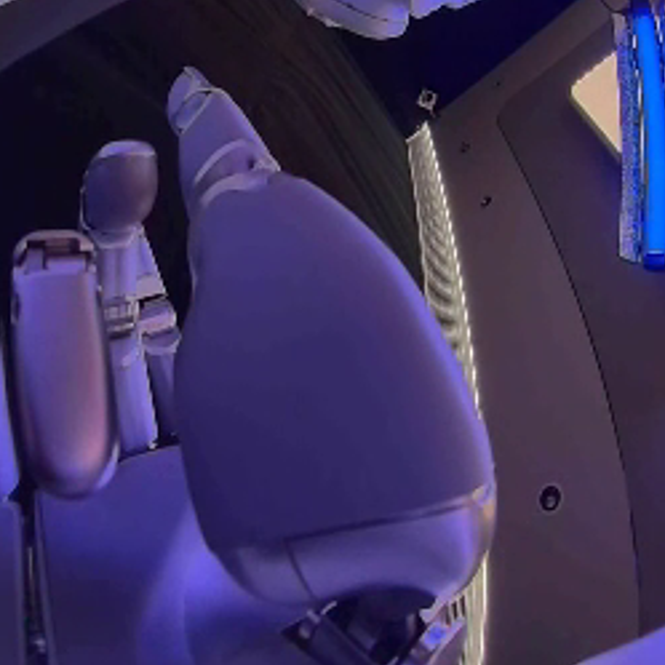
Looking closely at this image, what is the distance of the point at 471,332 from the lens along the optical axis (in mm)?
1800

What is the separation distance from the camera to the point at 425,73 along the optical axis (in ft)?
8.921

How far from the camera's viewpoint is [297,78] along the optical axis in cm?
146.5

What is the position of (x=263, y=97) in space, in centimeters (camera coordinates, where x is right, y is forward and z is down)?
(-21.9, 113.7, -66.0)

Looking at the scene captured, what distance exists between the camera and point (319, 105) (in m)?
1.572

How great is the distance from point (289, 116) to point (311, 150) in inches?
5.66

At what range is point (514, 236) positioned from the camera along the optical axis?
1.885 metres

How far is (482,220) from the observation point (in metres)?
2.070

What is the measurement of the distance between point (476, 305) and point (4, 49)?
6.448ft

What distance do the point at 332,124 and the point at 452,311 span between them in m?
0.983

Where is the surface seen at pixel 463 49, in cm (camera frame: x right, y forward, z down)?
(119.9, 256.6, -174.0)

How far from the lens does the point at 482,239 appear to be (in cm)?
201.6

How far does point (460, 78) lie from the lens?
8.916 feet

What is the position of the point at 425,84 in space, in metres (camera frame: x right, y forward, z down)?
(0.886, 2.774, -1.604)

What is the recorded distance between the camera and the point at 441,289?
2.024m

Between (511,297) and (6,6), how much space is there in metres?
1.974

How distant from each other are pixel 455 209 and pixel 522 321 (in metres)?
0.824

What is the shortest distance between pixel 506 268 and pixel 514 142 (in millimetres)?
825
